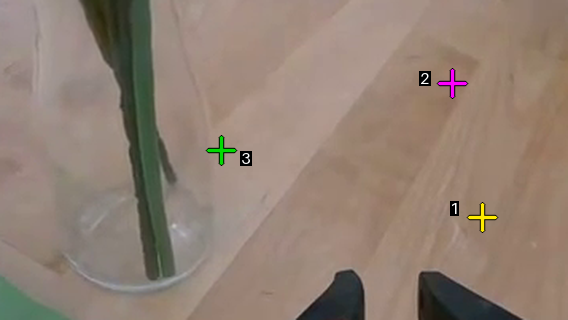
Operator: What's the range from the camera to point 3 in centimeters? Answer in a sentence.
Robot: I'd estimate 24.2 centimeters.
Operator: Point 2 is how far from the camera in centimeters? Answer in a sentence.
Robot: Its depth is about 30.6 centimeters.
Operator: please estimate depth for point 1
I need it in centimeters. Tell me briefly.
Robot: Roughly 23.6 centimeters.
